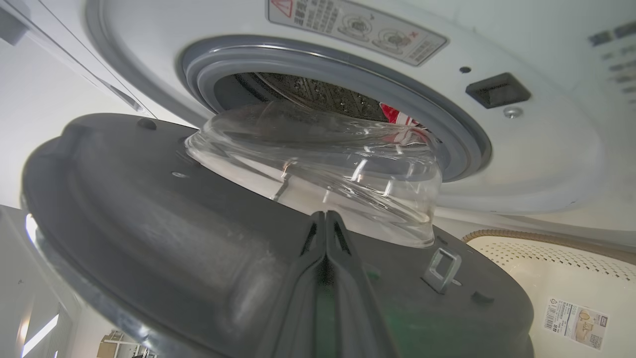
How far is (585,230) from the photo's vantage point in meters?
0.29

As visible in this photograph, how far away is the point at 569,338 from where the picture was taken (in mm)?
366

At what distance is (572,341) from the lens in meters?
0.36

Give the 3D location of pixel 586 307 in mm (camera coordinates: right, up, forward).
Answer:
(432, -206, 363)

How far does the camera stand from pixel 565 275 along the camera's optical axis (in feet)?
1.31

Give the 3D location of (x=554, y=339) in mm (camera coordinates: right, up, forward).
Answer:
(398, -269, 382)

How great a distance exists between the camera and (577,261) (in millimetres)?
367

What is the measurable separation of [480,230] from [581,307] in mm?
192

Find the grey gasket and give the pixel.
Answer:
(347, 75)

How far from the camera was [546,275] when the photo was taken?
42.3cm

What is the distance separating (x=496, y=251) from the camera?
1.505 ft

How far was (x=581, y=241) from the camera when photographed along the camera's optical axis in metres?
0.31

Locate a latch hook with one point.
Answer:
[442,268]
